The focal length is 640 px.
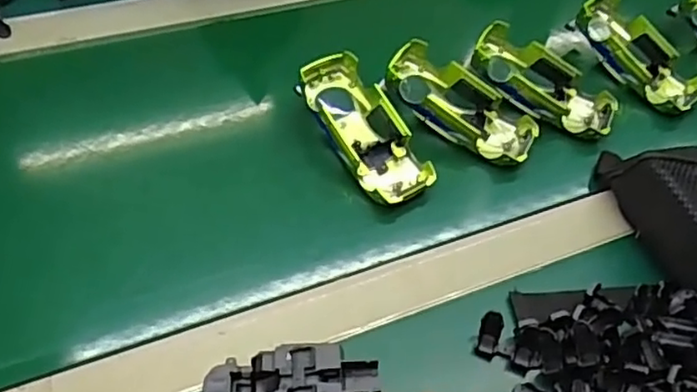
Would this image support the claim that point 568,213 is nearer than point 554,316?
No

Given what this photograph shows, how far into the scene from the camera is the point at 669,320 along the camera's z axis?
1.352ft

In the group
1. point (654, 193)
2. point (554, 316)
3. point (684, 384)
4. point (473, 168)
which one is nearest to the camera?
point (684, 384)

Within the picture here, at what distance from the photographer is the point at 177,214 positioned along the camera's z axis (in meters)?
0.47

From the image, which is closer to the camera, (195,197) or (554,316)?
(554,316)

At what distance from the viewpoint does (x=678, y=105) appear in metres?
0.57

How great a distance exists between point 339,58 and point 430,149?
106 millimetres

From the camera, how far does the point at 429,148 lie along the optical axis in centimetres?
53.3

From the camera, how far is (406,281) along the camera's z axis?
44.7 centimetres

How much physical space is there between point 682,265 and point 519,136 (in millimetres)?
165

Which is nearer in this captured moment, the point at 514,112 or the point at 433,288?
the point at 433,288

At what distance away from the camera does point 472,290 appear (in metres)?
0.44

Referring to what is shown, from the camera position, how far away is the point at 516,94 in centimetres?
55.5

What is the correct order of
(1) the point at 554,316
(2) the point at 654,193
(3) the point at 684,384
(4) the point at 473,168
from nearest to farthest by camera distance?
(3) the point at 684,384 → (1) the point at 554,316 → (2) the point at 654,193 → (4) the point at 473,168

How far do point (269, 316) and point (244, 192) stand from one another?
0.361 feet

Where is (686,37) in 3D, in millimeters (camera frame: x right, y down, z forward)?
(347, -163, 660)

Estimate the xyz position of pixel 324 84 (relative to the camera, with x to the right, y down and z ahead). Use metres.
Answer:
(-0.020, -0.092, 0.531)

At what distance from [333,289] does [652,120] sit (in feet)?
1.14

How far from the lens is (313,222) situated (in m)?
0.49

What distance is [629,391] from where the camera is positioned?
387 millimetres

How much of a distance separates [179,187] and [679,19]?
52.5cm

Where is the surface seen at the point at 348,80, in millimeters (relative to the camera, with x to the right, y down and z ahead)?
(0, -96, 533)

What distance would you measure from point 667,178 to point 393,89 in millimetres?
216
